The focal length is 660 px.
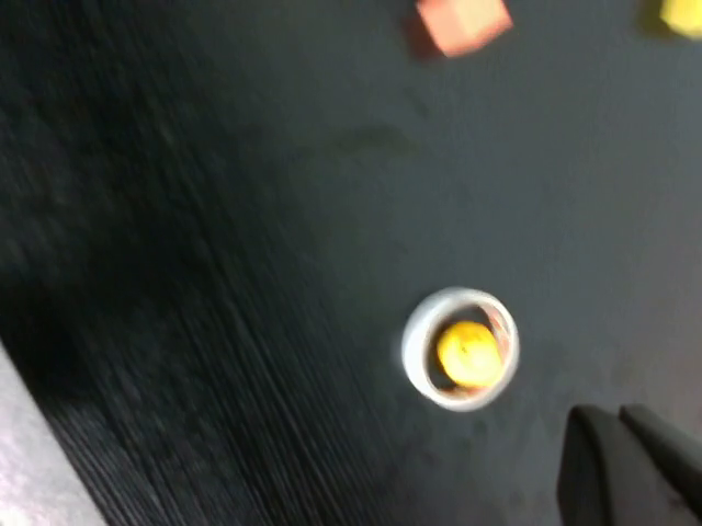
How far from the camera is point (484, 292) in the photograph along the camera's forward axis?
0.553 m

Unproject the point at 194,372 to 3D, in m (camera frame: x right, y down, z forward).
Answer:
(-0.105, 0.064, 0.453)

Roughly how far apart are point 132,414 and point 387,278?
0.206 metres

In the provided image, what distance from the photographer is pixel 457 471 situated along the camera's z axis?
0.574 m

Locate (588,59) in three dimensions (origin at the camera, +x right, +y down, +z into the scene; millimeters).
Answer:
(198, -180, 555)

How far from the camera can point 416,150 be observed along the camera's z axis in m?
0.500

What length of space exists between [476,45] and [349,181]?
146 mm

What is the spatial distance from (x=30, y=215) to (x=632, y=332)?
20.73 inches

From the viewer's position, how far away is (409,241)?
1.679ft

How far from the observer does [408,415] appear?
541 mm

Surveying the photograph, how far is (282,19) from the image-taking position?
1.442 feet

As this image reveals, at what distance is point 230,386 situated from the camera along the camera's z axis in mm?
467

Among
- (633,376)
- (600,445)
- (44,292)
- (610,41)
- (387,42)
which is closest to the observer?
(600,445)

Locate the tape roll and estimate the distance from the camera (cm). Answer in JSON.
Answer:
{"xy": [416, 355], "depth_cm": 52.1}

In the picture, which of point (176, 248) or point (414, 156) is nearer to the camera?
point (176, 248)

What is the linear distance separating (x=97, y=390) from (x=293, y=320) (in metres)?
0.138

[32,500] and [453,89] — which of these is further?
[453,89]

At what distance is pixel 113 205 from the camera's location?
0.413 m
